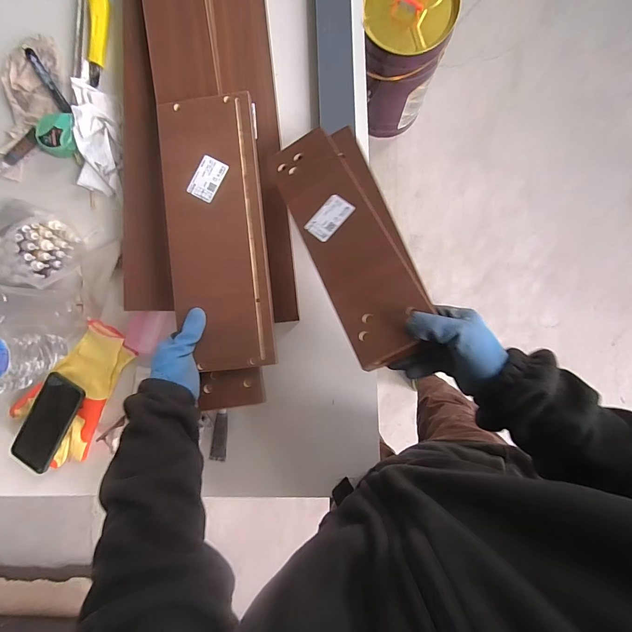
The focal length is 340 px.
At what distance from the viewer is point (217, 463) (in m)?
0.59

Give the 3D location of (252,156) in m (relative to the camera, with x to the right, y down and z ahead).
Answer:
(-0.093, -0.233, 0.497)

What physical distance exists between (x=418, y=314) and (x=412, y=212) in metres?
1.15

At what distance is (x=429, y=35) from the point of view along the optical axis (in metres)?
0.96

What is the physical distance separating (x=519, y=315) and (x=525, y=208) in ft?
1.36

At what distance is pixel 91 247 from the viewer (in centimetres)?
61.0

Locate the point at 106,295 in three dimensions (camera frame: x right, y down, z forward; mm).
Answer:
(-373, -37, 609)

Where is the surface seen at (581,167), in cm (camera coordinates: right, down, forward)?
(105.4, -58.9, 135.3)

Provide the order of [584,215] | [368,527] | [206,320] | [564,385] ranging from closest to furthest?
[368,527], [564,385], [206,320], [584,215]

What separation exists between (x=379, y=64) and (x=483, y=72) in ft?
2.10

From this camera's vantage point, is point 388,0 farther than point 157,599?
Yes

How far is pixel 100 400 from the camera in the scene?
0.59m

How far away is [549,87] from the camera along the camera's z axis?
1.39 m

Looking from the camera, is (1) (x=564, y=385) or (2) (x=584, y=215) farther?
(2) (x=584, y=215)

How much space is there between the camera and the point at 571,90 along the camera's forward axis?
4.535ft

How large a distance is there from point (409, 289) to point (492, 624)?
29.0cm

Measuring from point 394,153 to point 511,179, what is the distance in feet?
1.60

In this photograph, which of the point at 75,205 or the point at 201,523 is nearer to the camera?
the point at 201,523

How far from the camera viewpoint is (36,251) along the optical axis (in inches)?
22.94

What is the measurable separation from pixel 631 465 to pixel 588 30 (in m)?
1.84

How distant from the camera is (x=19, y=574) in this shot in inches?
57.83

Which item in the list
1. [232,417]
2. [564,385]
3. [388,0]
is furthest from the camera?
[388,0]

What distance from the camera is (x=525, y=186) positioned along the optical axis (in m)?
1.37
